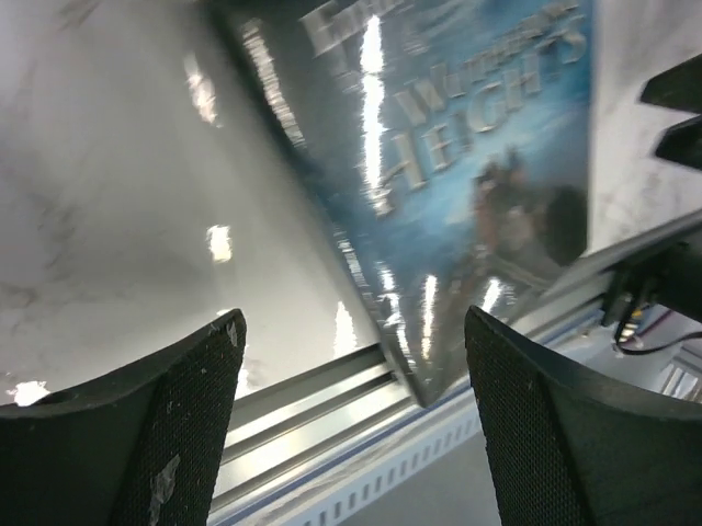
distance from camera to the spot at (x=670, y=146), in centimeters? Answer in JSON. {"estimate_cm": 17.0}
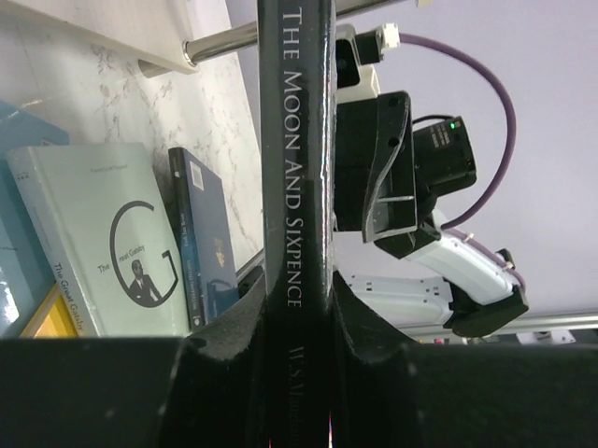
distance from camera to the spot at (x=378, y=295), in centimeters? Answer in JSON. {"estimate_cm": 55.0}
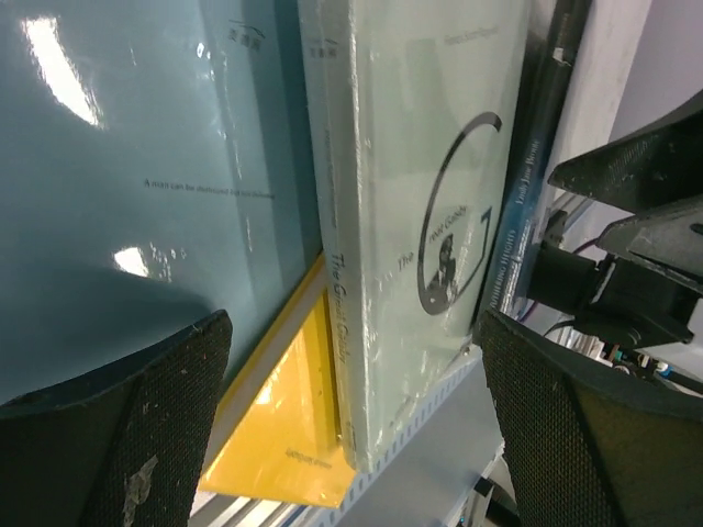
distance from camera to the spot at (x=170, y=94), in centimeters? Answer in JSON. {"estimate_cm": 11.4}
